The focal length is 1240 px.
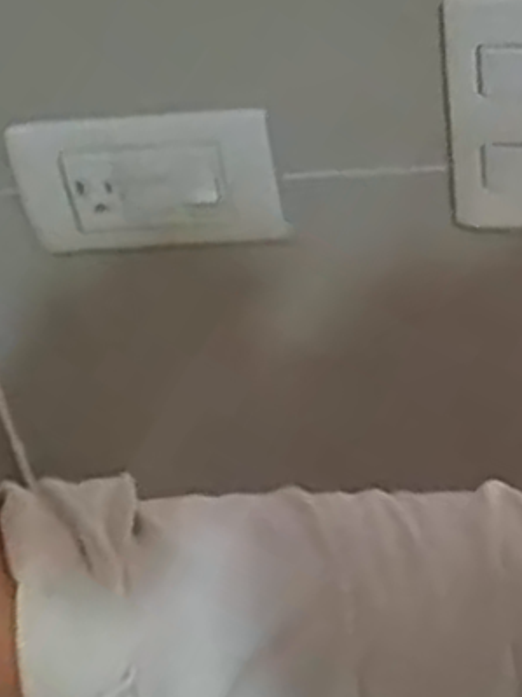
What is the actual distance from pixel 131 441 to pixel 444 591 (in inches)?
15.07

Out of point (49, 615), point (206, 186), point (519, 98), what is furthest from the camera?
point (206, 186)

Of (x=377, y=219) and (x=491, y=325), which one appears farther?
(x=491, y=325)

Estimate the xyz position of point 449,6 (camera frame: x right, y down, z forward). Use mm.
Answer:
(73, -133, 472)

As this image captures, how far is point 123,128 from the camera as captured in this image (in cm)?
53.9

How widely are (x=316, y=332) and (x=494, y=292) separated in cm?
9.6

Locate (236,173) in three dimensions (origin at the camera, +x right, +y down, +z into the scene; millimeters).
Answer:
(-11, -77, 544)

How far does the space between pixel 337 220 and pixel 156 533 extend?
26.4cm

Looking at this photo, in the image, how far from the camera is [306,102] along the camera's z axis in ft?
1.710

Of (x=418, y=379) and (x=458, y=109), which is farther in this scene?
(x=418, y=379)

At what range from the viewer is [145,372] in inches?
26.50

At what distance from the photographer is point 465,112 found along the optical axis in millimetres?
506

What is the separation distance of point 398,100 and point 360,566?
0.779ft

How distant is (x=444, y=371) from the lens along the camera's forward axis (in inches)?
25.99

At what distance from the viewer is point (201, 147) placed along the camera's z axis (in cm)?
53.9

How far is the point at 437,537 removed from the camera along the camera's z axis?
35.3cm

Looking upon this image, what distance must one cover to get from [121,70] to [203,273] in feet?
0.386

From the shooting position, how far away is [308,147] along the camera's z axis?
53.4cm

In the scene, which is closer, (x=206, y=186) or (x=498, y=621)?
(x=498, y=621)

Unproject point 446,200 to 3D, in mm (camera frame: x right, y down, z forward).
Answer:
(82, -66, 547)

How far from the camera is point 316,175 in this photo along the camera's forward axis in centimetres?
54.1

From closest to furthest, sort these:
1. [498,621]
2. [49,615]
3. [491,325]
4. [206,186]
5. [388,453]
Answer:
[49,615] < [498,621] < [206,186] < [491,325] < [388,453]

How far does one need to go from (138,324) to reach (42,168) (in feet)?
0.398
